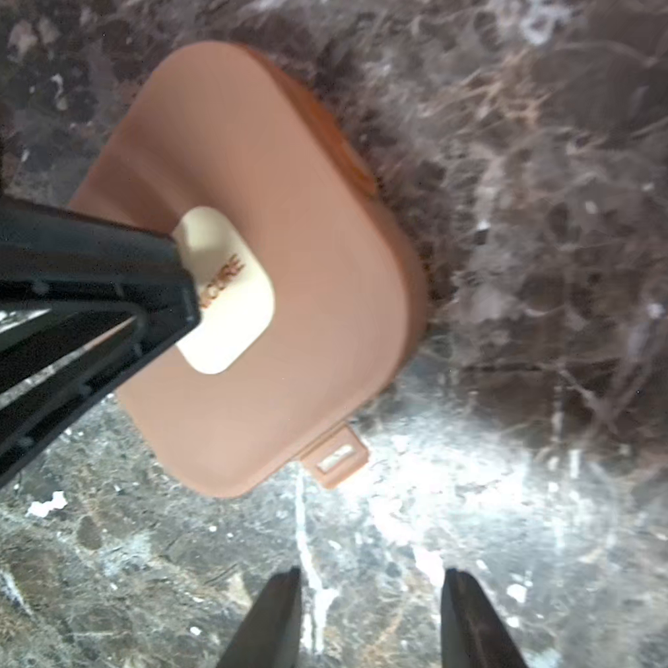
Is the brown rounded-square plastic case at pixel column 226, row 138 to the left or right of the gripper in the image?
(A) right
(B) left
=> B
Picture the gripper moving 4.8 cm forward the way it points: would its fingertips end up past the brown rounded-square plastic case at pixel column 226, row 138?
(A) Yes
(B) No
=> B
